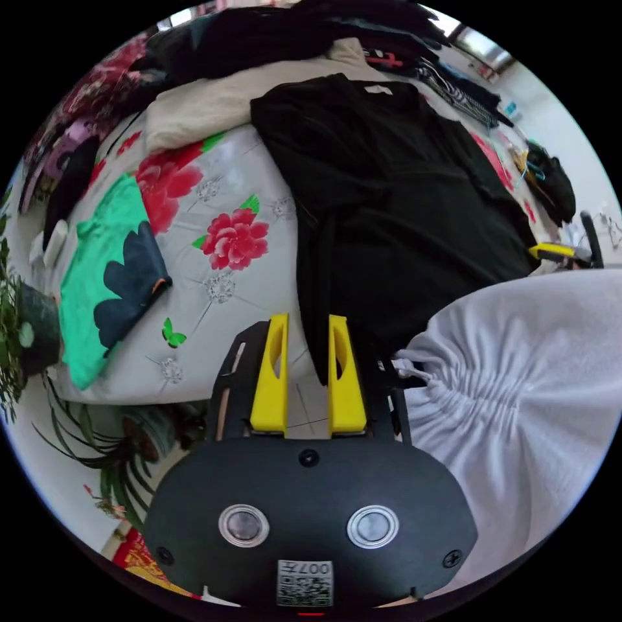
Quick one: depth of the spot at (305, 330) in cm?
18.9 centimeters
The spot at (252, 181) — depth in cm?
19.3 centimeters
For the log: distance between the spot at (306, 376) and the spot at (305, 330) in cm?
5.6 centimeters
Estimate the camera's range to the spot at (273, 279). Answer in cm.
19.3 centimeters
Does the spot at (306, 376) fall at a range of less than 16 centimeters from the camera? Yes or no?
no
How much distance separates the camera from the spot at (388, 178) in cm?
19.2 centimeters
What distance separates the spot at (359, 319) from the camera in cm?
19.9 centimeters
